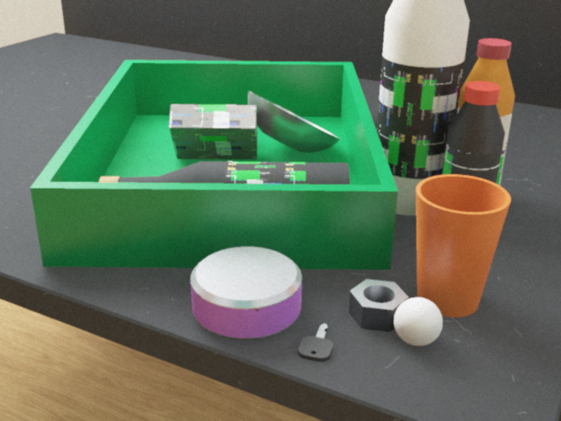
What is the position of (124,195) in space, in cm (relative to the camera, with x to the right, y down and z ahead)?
(-12.8, -1.3, 57.6)

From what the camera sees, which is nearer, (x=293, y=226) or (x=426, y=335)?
(x=426, y=335)

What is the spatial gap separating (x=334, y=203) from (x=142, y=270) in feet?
0.571

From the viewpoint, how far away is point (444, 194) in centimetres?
55.9

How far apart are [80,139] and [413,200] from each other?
32.9 centimetres

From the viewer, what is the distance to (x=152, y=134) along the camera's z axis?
0.886 meters

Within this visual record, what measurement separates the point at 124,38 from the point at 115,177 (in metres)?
0.787

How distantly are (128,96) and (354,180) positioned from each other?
1.060ft

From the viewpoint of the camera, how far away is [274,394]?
49.7cm

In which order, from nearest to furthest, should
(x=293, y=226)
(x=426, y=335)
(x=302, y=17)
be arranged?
(x=426, y=335) → (x=293, y=226) → (x=302, y=17)

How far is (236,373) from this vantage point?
507 millimetres

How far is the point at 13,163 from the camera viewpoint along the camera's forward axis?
0.808 meters

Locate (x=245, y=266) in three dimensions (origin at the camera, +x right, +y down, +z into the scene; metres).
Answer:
(-0.027, 0.044, 0.544)

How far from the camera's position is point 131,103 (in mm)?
915

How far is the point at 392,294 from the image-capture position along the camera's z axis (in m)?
0.545

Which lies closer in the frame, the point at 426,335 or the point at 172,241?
the point at 426,335

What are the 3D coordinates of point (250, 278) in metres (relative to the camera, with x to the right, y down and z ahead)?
(-0.022, 0.051, 0.529)

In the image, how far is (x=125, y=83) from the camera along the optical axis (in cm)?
87.8

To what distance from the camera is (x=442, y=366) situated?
49.5 centimetres

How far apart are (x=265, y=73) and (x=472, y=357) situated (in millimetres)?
533

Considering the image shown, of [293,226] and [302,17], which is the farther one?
[302,17]

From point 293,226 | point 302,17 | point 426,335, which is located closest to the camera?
point 426,335

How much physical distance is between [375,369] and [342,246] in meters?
0.135
